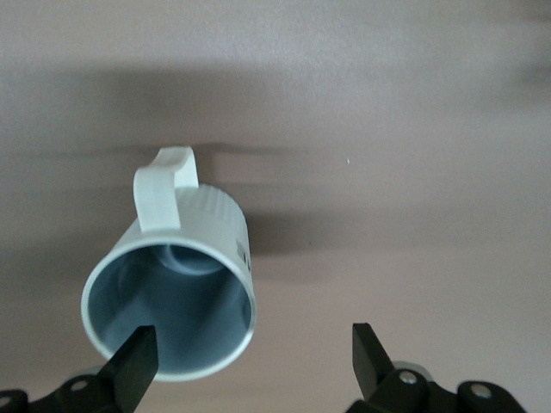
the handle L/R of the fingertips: Left
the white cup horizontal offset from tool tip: 0.067 m to the left
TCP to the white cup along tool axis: 0.091 m
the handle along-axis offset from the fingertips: 0.011 m
